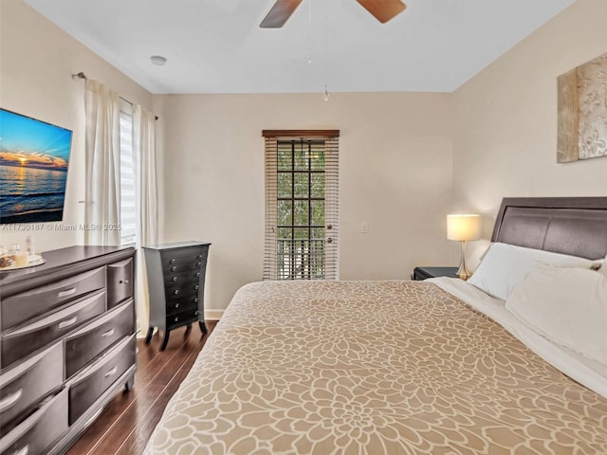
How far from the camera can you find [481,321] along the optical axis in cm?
158

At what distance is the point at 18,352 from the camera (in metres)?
1.43

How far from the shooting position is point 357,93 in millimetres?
3701

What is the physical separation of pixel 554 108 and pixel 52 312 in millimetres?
3209

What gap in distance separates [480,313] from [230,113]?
10.5 ft

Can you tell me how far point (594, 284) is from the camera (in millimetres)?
1368

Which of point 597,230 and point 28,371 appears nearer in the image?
point 28,371

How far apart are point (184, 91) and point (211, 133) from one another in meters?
0.52

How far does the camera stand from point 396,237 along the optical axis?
3793 millimetres

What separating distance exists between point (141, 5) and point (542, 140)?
282 centimetres

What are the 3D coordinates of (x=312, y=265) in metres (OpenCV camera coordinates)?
(0.11, 0.45, 3.89)

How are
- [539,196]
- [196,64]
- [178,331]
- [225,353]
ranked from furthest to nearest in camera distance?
[178,331]
[196,64]
[539,196]
[225,353]

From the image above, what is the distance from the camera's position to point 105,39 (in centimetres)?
250

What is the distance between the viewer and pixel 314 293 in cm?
212

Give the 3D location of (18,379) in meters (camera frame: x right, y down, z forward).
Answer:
(-1.23, 0.66, 1.42)

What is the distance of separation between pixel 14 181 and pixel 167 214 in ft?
6.29

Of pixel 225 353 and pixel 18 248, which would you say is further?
pixel 18 248

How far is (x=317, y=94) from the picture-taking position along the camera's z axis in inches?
146

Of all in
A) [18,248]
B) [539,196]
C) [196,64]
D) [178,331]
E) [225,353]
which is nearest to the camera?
[225,353]

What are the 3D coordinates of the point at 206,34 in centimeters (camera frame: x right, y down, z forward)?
(-72, -142, 243)

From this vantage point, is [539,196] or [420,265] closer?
[539,196]

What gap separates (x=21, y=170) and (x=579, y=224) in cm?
328

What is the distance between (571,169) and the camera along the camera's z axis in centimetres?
207
